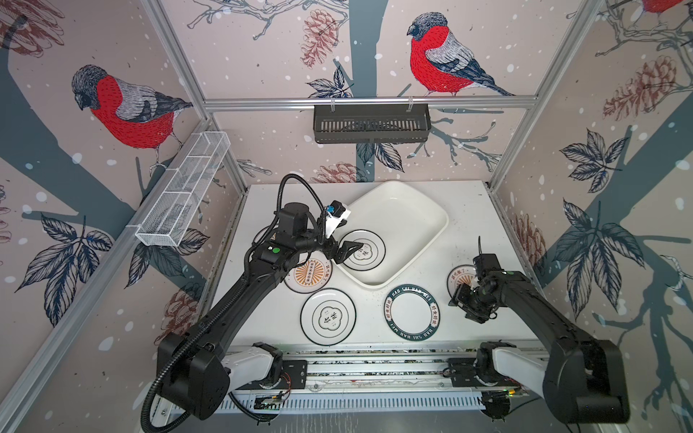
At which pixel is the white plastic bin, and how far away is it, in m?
(409, 224), 1.094 m
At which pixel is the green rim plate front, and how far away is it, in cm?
(412, 312), 86.1 cm
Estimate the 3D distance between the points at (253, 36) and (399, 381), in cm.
111.2
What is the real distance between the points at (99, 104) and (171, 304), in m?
0.57
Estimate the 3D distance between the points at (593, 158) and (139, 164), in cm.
122.6
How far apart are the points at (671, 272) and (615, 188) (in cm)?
22.8
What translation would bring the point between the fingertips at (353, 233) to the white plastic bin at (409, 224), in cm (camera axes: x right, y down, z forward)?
23.3, -0.3, 34.8
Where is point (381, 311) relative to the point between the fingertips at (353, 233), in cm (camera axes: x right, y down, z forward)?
9.0, 26.9, 11.4
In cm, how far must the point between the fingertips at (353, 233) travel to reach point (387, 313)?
30.9
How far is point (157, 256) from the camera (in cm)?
75.8
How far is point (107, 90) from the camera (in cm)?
61.3
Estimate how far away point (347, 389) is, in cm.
72.8
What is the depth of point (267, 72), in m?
0.90
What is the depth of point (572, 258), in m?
0.80
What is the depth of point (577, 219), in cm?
77.8
